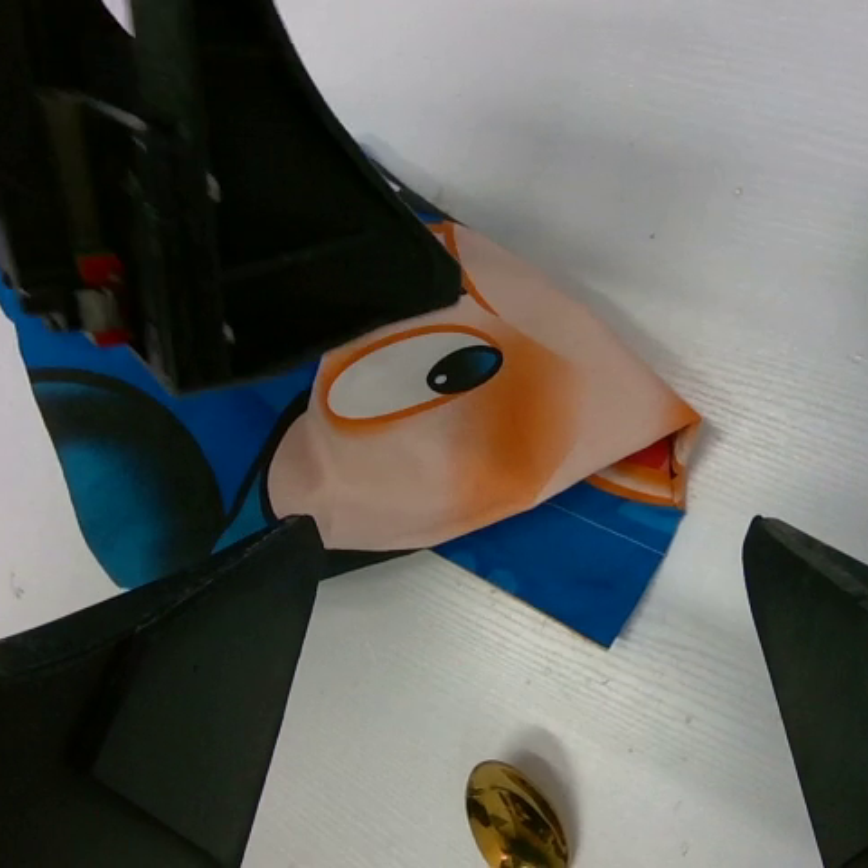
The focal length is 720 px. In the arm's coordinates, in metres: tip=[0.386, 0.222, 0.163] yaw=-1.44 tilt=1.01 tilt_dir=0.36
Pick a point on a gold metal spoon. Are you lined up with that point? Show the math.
Gold metal spoon: pixel (519, 832)
Going straight down, the gripper lands at: (665, 520)
Error right in the picture ≈ -0.058 m
Error up in the picture ≈ -0.125 m
Picture right, in the arm's axes = (cos(yaw), sin(yaw)) = (cos(-1.44), sin(-1.44)) = (0.130, -0.991)
Picture up, in the arm's axes = (-sin(yaw), cos(yaw)) = (0.991, 0.130)
Move = error right × picture right + error up × picture up = -0.058 × (0.130, -0.991) + (-0.125) × (0.991, 0.130) = (-0.131, 0.041) m
Goal = tip + move = (0.386, 0.222) + (-0.131, 0.041) = (0.255, 0.263) m
Length of the move = √((-0.131)² + 0.041²) = 0.137 m
Lined up (within 0.02 m)? 0.137 ≥ 0.02, so no
